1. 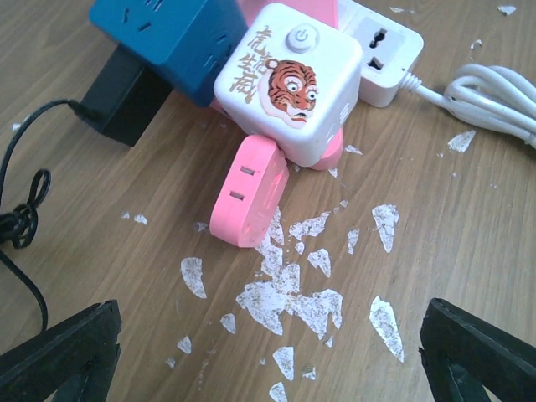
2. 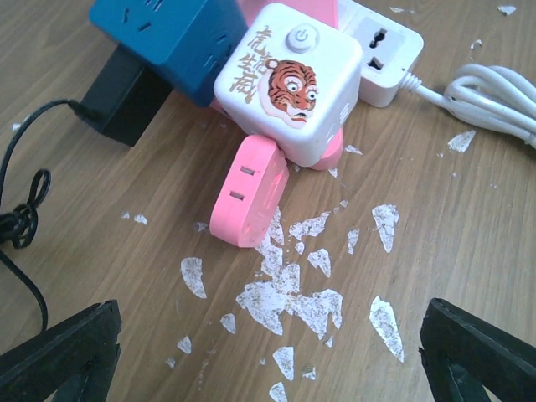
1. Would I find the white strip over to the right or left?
Right.
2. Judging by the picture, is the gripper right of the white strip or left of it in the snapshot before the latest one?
Left.
